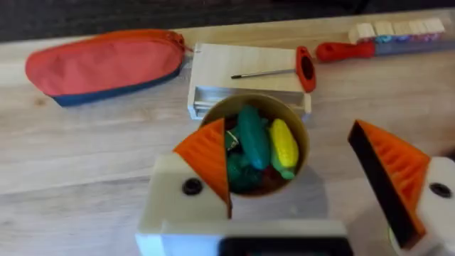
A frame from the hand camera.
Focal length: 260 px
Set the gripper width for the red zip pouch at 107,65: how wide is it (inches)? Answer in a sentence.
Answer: The physical width of the red zip pouch at 107,65 comes out to 4.1 in.
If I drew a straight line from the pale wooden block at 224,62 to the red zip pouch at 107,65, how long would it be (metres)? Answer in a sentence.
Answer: The 3D distance between the pale wooden block at 224,62 and the red zip pouch at 107,65 comes to 0.197 m.
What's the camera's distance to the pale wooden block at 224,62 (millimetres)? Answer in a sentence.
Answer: Measured from the camera, the pale wooden block at 224,62 is 462 mm away.
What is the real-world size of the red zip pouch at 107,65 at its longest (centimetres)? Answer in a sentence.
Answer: The span of the red zip pouch at 107,65 along its longest direction is 25.4 cm.
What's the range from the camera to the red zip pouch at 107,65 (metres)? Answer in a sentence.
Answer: The distance from the camera to the red zip pouch at 107,65 is 0.430 m.
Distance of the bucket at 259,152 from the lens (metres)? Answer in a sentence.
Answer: The distance between the lens and the bucket at 259,152 is 0.341 m.
